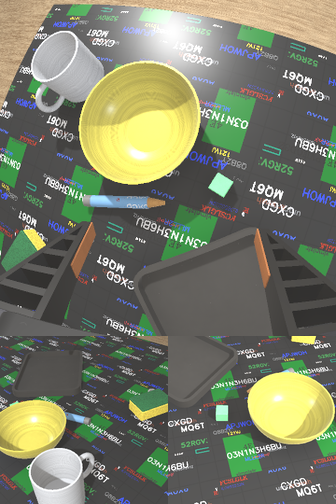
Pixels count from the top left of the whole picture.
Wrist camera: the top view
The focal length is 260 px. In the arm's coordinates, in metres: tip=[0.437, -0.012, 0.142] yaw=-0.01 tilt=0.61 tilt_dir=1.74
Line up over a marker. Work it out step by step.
Marker: at (122, 202)
Going straight down, the gripper lands at: (206, 211)
Error right in the picture ≈ -0.117 m
Error up in the picture ≈ 0.009 m
Picture right, in the arm's axes = (cos(yaw), sin(yaw)) = (cos(-0.01), sin(-0.01)) = (1.000, -0.010)
Picture up, in the arm's axes = (-sin(yaw), cos(yaw)) = (0.010, 1.000)
Move = error right × picture right + error up × picture up = -0.117 × (1.000, -0.010) + 0.009 × (0.010, 1.000) = (-0.117, 0.010) m
Target = tip + move = (0.437, -0.012) + (-0.117, 0.010) = (0.320, -0.002) m
Length of the move = √((-0.117)² + 0.010²) = 0.117 m
Lined up already (within 0.02 m)? 0.117 ≥ 0.02, so no
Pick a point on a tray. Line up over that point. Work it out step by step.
Tray: at (207, 290)
Going straight down, the gripper lands at: (206, 211)
Error right in the picture ≈ 0.005 m
Error up in the picture ≈ -0.114 m
Picture right, in the arm's axes = (cos(yaw), sin(yaw)) = (cos(-0.01), sin(-0.01)) = (1.000, -0.010)
Picture up, in the arm's axes = (-sin(yaw), cos(yaw)) = (0.010, 1.000)
Move = error right × picture right + error up × picture up = 0.005 × (1.000, -0.010) + (-0.114) × (0.010, 1.000) = (0.004, -0.114) m
Target = tip + move = (0.437, -0.012) + (0.004, -0.114) = (0.441, -0.126) m
Length of the move = √(0.004² + (-0.114)²) = 0.114 m
Lined up already (within 0.02 m)? 0.114 ≥ 0.02, so no
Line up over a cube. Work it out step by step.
Cube: at (220, 185)
Going straight down, the gripper lands at: (206, 211)
Error right in the picture ≈ 0.019 m
Error up in the picture ≈ 0.036 m
Picture right, in the arm's axes = (cos(yaw), sin(yaw)) = (cos(-0.01), sin(-0.01)) = (1.000, -0.010)
Picture up, in the arm's axes = (-sin(yaw), cos(yaw)) = (0.010, 1.000)
Move = error right × picture right + error up × picture up = 0.019 × (1.000, -0.010) + 0.036 × (0.010, 1.000) = (0.019, 0.036) m
Target = tip + move = (0.437, -0.012) + (0.019, 0.036) = (0.456, 0.024) m
Length of the move = √(0.019² + 0.036²) = 0.041 m
Lined up already (within 0.02 m)? 0.041 ≥ 0.02, so no
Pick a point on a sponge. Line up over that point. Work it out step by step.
Sponge: at (23, 248)
Going straight down, the gripper lands at: (206, 211)
Error right in the picture ≈ -0.294 m
Error up in the picture ≈ -0.081 m
Picture right, in the arm's axes = (cos(yaw), sin(yaw)) = (cos(-0.01), sin(-0.01)) = (1.000, -0.010)
Picture up, in the arm's axes = (-sin(yaw), cos(yaw)) = (0.010, 1.000)
Move = error right × picture right + error up × picture up = -0.294 × (1.000, -0.010) + (-0.081) × (0.010, 1.000) = (-0.295, -0.078) m
Target = tip + move = (0.437, -0.012) + (-0.295, -0.078) = (0.142, -0.090) m
Length of the move = √((-0.295)² + (-0.078)²) = 0.305 m
Lined up already (within 0.02 m)? 0.305 ≥ 0.02, so no
